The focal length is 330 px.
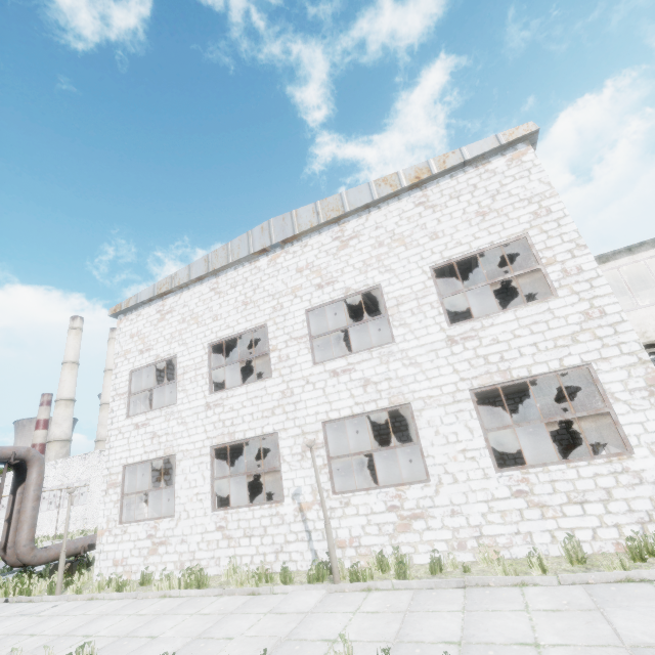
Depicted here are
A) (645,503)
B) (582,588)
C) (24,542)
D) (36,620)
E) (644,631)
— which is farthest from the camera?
(24,542)

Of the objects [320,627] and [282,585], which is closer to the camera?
[320,627]

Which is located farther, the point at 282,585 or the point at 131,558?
the point at 131,558

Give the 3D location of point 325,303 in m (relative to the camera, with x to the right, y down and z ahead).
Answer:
(-0.05, -0.86, 11.66)

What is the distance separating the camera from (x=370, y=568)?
7789 mm

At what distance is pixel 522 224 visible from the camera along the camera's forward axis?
9.67 metres

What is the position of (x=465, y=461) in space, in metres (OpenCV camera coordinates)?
(3.58, 3.47, 8.51)

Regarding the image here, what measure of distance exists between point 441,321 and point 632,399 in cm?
464

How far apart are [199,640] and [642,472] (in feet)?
31.9

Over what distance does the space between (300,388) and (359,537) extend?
4.61 metres

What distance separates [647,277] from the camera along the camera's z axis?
1311cm

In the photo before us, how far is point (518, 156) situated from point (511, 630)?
464 inches

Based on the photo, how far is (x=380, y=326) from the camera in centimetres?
2050

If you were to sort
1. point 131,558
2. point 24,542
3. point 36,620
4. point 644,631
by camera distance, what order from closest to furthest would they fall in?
point 644,631 < point 36,620 < point 131,558 < point 24,542

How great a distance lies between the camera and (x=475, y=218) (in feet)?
33.8

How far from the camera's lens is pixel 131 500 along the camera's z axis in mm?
14016

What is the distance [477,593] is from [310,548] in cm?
482

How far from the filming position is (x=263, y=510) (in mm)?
10320

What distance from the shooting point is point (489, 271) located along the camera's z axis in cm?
1839

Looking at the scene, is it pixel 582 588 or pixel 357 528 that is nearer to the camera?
pixel 582 588

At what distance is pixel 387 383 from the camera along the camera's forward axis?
9.91 m

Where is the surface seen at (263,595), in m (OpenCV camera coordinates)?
(-1.56, 6.52, 7.98)

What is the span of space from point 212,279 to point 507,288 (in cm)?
1546
